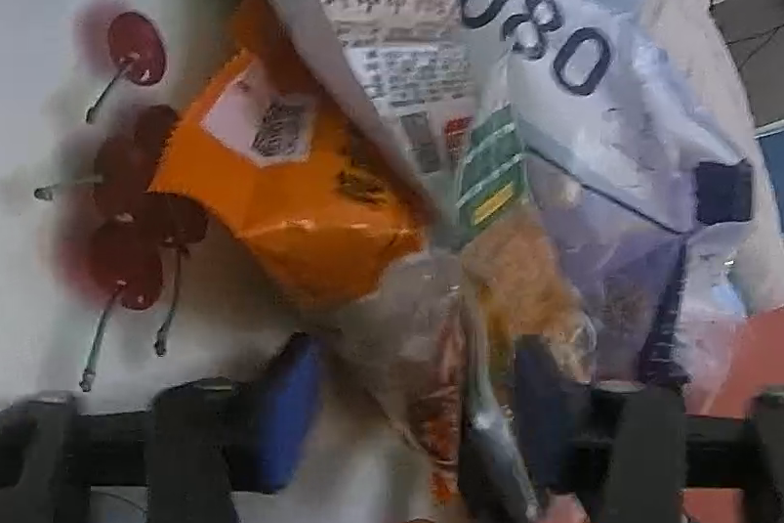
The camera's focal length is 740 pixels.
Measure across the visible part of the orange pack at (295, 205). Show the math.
Real size: about 5.4 cm
Edge pixels: (203, 89), (366, 295)
Apparent size = sqrt((366 - 203)^2 + (295 - 89)^2) = 263 px
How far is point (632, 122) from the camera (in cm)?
29.0
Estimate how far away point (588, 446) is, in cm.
9.8
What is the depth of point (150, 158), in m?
0.157
